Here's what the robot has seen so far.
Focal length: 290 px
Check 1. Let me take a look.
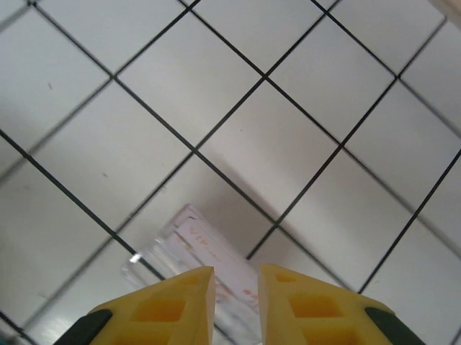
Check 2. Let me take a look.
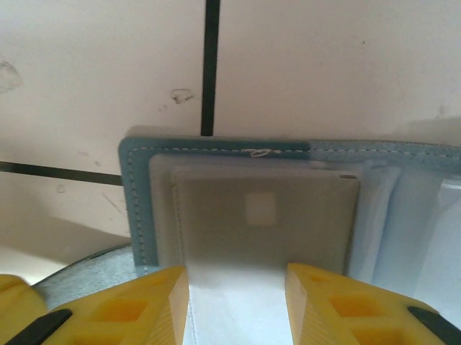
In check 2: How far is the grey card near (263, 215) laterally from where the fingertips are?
About 0.008 m to the right.

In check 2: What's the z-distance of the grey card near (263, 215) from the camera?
0.087 m.

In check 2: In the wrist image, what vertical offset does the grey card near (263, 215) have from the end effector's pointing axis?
0.023 m up relative to the gripper axis.

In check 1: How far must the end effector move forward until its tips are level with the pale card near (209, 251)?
0.083 m ahead.

